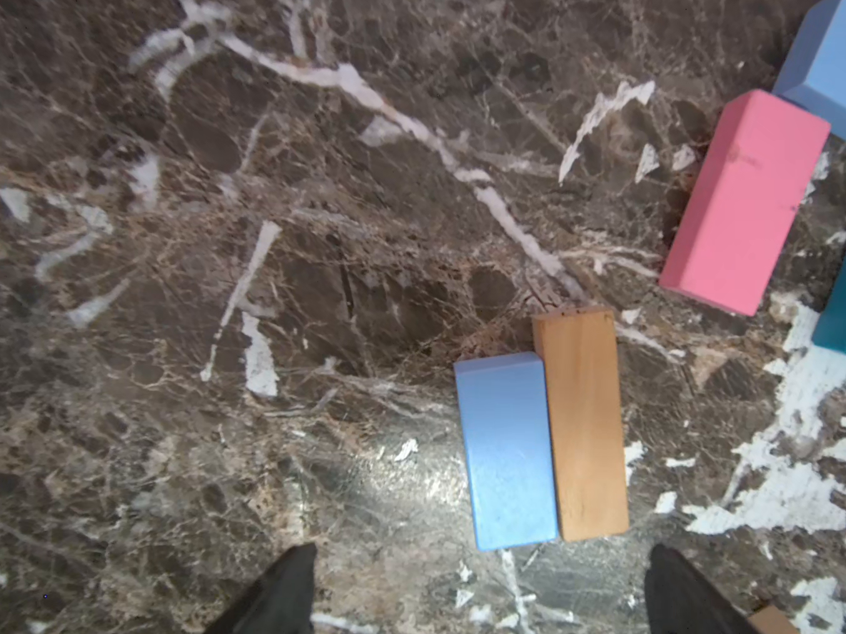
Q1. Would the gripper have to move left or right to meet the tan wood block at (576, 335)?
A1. Right.

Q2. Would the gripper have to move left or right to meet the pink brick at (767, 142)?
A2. Right.

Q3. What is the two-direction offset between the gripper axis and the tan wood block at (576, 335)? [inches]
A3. 1.2 inches to the right, then 1.0 inches up.

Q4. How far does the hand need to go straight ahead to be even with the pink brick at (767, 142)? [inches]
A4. 3.1 inches.

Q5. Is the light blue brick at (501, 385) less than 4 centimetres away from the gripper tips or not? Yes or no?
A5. No.

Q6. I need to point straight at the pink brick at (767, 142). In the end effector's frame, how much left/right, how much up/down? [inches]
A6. 3.5 inches to the right, then 3.1 inches up.

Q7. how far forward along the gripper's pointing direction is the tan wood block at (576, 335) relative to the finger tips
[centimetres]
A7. 5.8 centimetres.

